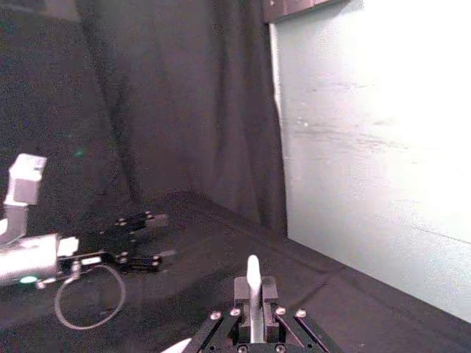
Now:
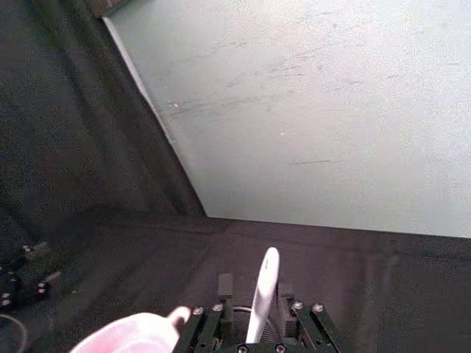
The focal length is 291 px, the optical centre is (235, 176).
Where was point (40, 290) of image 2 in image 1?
[154, 263]
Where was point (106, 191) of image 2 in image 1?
[207, 181]
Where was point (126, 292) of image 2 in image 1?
[218, 294]
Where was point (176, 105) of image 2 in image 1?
[305, 124]
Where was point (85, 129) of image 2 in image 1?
[214, 118]
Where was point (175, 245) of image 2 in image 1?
[276, 266]
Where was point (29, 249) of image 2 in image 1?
[150, 216]
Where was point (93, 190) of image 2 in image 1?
[197, 176]
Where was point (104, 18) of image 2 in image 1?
[271, 24]
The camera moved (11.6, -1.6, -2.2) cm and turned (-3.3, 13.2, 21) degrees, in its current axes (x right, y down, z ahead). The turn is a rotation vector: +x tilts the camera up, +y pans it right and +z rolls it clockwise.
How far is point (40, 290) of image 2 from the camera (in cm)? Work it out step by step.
Match in image 1: (154, 263)
Lens distortion: small
Corrected for the turn = (154, 263) rotated by (3.3, -13.2, -21) degrees = (117, 289)
Shift in x = 117 − 40 = 77 px
Pixels from centre = 117 − 235 = -118 px
Depth = (focal length × move right − pixels from centre × move ahead) / shift = (291 × 11.6 − (-118) × (-2.2)) / 77 = (3375.6 − 259.6) / 77 = 3116 / 77 = 40.5 cm
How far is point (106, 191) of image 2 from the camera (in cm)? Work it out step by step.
Match in image 1: (207, 181)
Lens distortion: small
Corrected for the turn = (207, 181) rotated by (3.3, -13.2, -21) degrees = (139, 187)
Shift in x = 139 − 106 = 33 px
Pixels from centre = 139 − 235 = -96 px
Depth = (focal length × move right − pixels from centre × move ahead) / shift = (291 × 11.6 − (-96) × (-2.2)) / 33 = (3375.6 − 211.2) / 33 = 3164.4 / 33 = 95.9 cm
